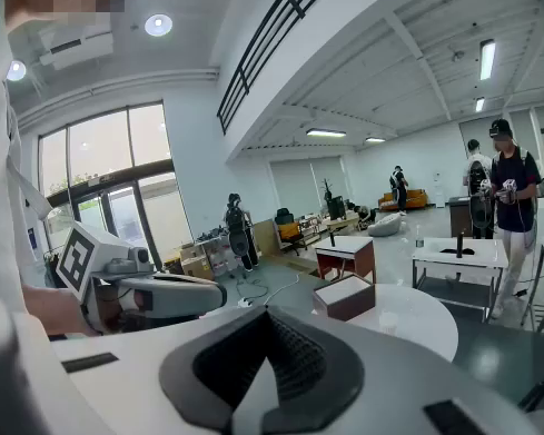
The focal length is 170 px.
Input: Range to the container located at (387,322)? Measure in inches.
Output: 14.6
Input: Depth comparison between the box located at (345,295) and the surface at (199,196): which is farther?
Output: surface at (199,196)
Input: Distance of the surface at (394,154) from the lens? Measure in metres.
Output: 5.109
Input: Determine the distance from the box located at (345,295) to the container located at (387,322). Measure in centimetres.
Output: 16.4
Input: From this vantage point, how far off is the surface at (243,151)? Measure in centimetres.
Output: 425.7
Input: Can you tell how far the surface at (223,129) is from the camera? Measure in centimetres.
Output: 394.9
